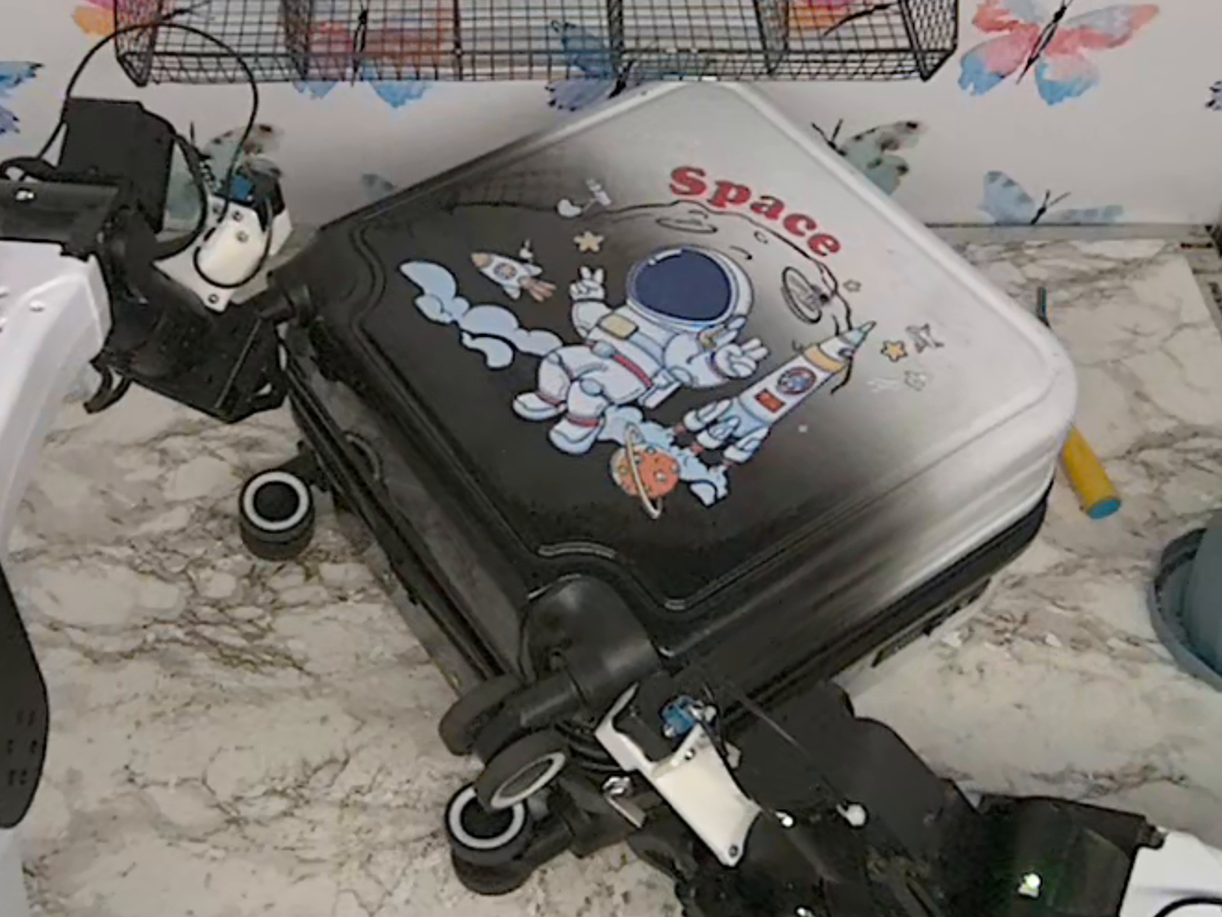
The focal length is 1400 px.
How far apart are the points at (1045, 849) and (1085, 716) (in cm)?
40.9
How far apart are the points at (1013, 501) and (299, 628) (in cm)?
48.9
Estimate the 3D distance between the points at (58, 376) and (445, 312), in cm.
29.1
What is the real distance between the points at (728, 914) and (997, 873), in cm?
14.7
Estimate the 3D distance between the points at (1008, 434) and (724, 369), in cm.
16.8
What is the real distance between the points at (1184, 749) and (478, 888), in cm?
48.0
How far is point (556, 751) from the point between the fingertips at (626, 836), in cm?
9.3
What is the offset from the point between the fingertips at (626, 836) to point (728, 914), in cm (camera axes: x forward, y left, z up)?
-9.7, -4.1, -0.5
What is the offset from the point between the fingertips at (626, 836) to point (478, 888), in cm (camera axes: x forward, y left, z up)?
9.0, 8.4, -6.2
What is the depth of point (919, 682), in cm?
96.6
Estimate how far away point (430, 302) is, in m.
0.87
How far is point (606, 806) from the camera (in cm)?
77.2
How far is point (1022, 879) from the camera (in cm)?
57.4
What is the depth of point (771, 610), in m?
0.75
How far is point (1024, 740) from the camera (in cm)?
94.6
